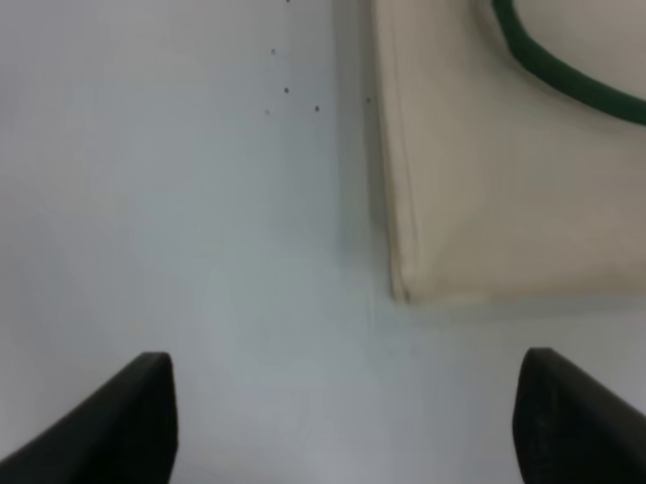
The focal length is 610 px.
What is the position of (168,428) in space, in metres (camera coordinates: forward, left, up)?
(0.118, 0.031, -0.035)

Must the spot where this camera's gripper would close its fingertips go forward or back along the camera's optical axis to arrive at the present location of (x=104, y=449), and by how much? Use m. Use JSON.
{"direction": "back", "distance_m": 0.034}

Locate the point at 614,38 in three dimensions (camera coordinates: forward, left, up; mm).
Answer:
(382, -177, 128)

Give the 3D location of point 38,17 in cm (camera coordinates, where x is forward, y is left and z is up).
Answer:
(39.4, 18.5, 14.6)

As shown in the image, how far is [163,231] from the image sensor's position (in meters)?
0.386

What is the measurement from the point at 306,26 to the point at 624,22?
0.199m

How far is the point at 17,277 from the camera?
38.4 cm

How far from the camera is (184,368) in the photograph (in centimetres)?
38.3

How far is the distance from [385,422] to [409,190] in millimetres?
146

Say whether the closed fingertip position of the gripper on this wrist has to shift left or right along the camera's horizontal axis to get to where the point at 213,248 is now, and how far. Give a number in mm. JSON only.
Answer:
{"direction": "left", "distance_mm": 76}

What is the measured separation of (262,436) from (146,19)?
0.900ft

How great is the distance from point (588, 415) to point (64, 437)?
0.257ft

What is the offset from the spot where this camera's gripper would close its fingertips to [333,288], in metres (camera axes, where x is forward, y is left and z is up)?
(0.261, 0.000, 0.003)

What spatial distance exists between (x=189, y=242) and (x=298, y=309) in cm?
8.1

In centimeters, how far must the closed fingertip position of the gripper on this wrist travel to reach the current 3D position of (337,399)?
26.8

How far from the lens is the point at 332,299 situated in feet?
1.262

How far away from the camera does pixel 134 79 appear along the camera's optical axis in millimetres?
393

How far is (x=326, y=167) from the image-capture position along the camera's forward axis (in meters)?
0.389

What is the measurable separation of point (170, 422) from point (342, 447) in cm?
28.2

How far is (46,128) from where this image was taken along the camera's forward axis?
0.390m

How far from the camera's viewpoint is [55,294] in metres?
0.384

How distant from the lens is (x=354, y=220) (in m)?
0.387
